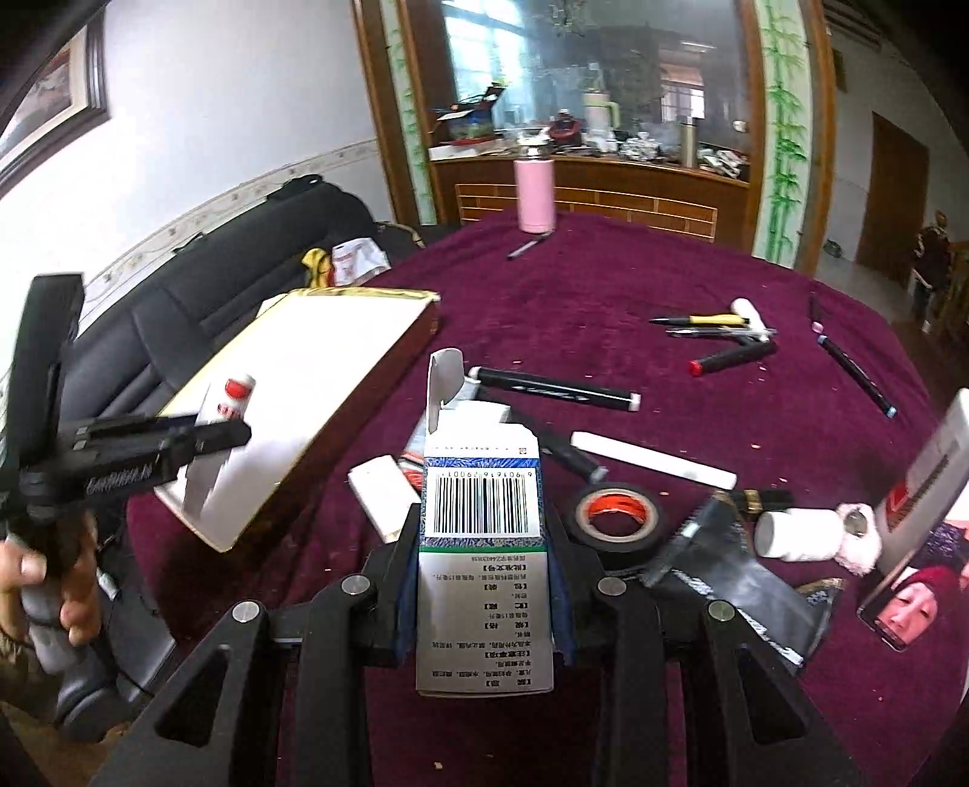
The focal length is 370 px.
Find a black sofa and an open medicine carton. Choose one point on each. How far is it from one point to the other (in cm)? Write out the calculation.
Black sofa: pixel (200, 302), depth ≈ 88.7 cm
Open medicine carton: pixel (485, 545), depth ≈ 9.5 cm
Offset in the image plane ≈ 96.4 cm
Depth offset = 88.7 − 9.5 = 79.2 cm
Total distance = √(offset in the image plane² + depth offset²) = √(96.4² + 79.2²) = 124.8 cm
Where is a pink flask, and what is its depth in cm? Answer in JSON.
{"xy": [535, 194], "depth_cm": 55.7}
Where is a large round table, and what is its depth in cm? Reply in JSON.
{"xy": [606, 278], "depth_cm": 46.2}
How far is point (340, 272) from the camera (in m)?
1.140
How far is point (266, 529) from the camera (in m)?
0.219
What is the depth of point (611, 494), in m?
0.222
